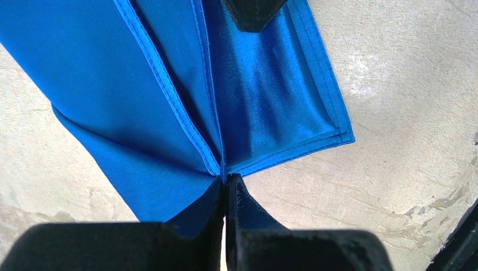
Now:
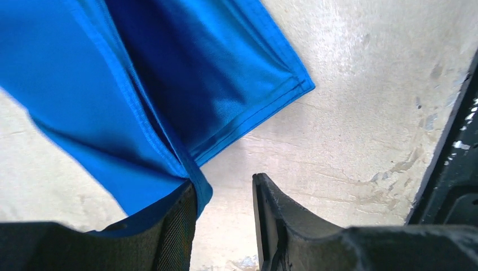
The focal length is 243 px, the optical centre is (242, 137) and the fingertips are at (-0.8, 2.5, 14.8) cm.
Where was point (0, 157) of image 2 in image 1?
[14, 134]
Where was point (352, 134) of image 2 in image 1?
[398, 162]
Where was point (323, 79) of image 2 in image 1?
[382, 101]
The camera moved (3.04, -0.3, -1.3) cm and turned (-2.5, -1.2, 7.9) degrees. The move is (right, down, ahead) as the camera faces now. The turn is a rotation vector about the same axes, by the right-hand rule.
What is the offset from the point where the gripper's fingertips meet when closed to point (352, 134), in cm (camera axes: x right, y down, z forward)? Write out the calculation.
Match in image 1: (398, 162)
Lens distortion: small
Corrected for the turn = (398, 162) rotated by (2.5, 1.2, -7.9) degrees = (406, 129)
Disparity in x = 406 - 352 = 54 px
Pixels from centre = 406 - 242 = 164 px
Depth = (focal length · move right - pixels from centre · move ahead) / disparity = (243 · 3.04 - 164 · (-1.3)) / 54 = (738.72 - (-213.2)) / 54 = 951.92 / 54 = 17.6 cm
Right of the camera = (x - centre x) · depth / focal length = (352 - 242) · 17.6 / 243 = 8.0 cm
Down from the camera = (y - centre y) · depth / focal length = (134 - 137) · 17.6 / 243 = -0.2 cm
From the fingertips = (right, down, depth) - fingertips = (8.0, -0.2, 17.6) - (-0.8, 2.5, 14.8) = (8.8, -2.7, 2.8) cm
Between the fingers? no
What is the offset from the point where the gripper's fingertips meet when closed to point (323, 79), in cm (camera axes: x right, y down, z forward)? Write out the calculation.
Match in image 1: (382, 101)
Lens distortion: small
Corrected for the turn = (382, 101) rotated by (2.5, 1.2, -7.9) degrees = (383, 70)
Disparity in x = 383 - 323 = 60 px
Pixels from centre = 383 - 242 = 141 px
Depth = (focal length · move right - pixels from centre · move ahead) / disparity = (243 · 3.04 - 141 · (-1.3)) / 60 = (738.72 - (-183.3)) / 60 = 922.02 / 60 = 15.4 cm
Right of the camera = (x - centre x) · depth / focal length = (323 - 242) · 15.4 / 243 = 5.1 cm
Down from the camera = (y - centre y) · depth / focal length = (79 - 137) · 15.4 / 243 = -3.7 cm
From the fingertips = (right, down, depth) - fingertips = (5.1, -3.7, 15.4) - (-0.8, 2.5, 14.8) = (5.9, -6.2, 0.6) cm
Between the fingers? no
